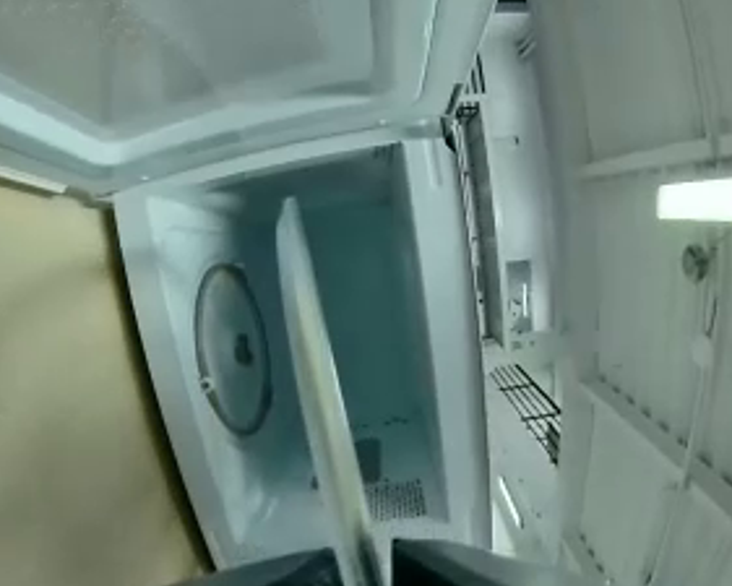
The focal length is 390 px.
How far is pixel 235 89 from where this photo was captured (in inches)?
6.07

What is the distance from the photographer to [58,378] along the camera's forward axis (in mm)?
198

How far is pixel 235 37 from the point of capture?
12.3cm

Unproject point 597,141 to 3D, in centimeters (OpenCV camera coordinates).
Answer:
(186.5, -127.7, 290.1)

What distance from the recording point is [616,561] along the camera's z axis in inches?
109.98

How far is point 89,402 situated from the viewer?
0.219 metres

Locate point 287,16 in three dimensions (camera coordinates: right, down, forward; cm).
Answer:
(-2.5, -9.0, 11.6)

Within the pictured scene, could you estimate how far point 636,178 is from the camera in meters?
2.456

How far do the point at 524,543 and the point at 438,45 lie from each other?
5504 millimetres

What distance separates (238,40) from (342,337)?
1.323 feet

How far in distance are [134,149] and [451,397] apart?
223 millimetres

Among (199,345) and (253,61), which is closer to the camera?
(253,61)

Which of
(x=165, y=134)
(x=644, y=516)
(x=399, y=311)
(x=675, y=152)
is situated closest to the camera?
(x=165, y=134)

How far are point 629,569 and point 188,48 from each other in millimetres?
4234

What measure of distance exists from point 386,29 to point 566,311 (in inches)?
142.06

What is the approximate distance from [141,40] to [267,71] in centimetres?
4.9

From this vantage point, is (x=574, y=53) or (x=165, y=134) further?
(x=574, y=53)

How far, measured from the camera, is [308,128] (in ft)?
0.625

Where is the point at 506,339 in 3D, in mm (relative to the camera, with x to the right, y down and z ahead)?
(1096, 349, 2947)

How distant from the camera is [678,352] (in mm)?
2204

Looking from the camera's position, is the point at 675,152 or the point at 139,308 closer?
the point at 139,308

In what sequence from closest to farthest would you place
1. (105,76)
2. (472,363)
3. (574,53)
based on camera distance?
(105,76)
(472,363)
(574,53)

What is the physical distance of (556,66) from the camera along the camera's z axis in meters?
2.959
